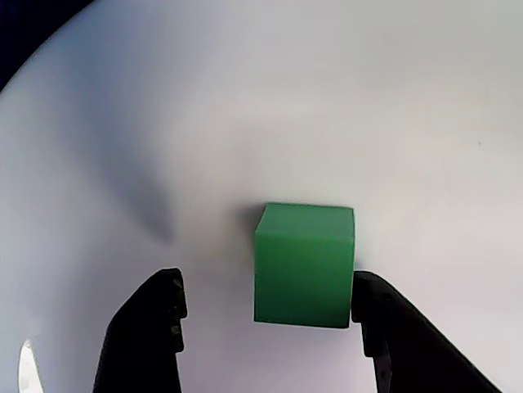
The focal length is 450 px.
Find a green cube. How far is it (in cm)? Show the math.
Location: (304, 249)
Opposite edges: (255, 261), (352, 268)
Span in the image = √((352 − 255)² + (268 − 261)²) = 97 px
Real span ≈ 2.1 cm
Depth = focal length × real span ÷ span in the image = 450 × 2.1 ÷ 97 = 9.7 cm
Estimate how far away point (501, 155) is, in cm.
10.6
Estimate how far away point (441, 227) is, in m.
0.112
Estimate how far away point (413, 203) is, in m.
0.112
